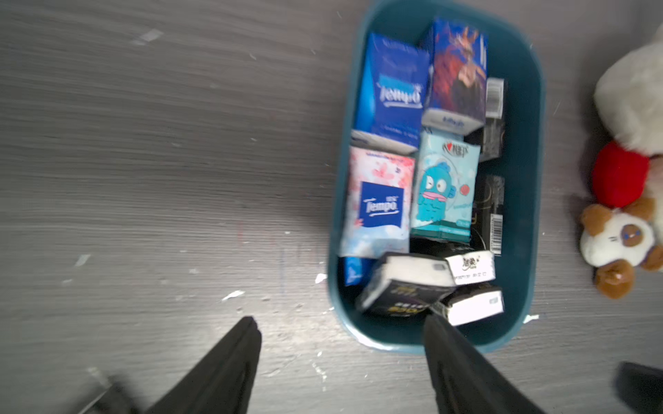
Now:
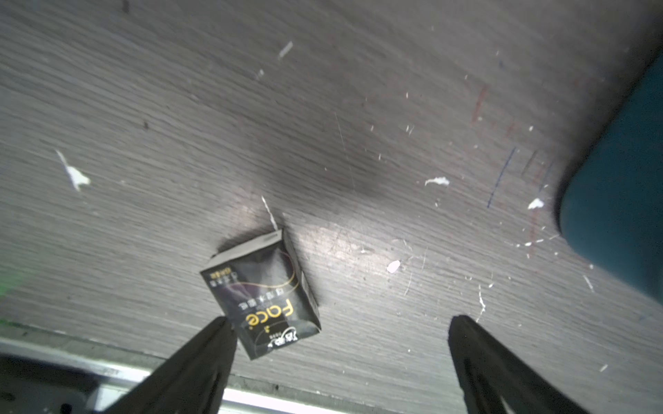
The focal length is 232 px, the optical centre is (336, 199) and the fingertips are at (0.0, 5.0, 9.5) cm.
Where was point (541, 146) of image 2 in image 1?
[302, 240]
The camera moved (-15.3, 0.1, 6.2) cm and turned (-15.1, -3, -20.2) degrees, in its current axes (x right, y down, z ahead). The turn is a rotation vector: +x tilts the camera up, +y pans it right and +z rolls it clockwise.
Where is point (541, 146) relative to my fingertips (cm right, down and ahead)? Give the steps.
In image 1: (302, 240)
Lens distortion: small
Without the rotation = (302, 240) rotated by (15.1, 3, 20.2) degrees = (313, 168)
Disparity in x = 313 - 541 = -228 px
Pixels from centre = 313 - 336 = -23 px
Depth = (focal length · move right - pixels from centre · move ahead) / disparity = (232 · (-15.3) - (-23) · 6.2) / (-228) = (-3549.6 - (-142.6)) / (-228) = -3407 / (-228) = 14.9 cm
Right of the camera ≈ 13.2 cm
Down from the camera ≈ -3.2 cm
Offset = (right, down, depth) - fingertips = (13.2, -3.2, 14.9) - (0.0, 5.0, 9.5) = (13.2, -8.2, 5.4) cm
Would the fingertips close on that exact spot? no
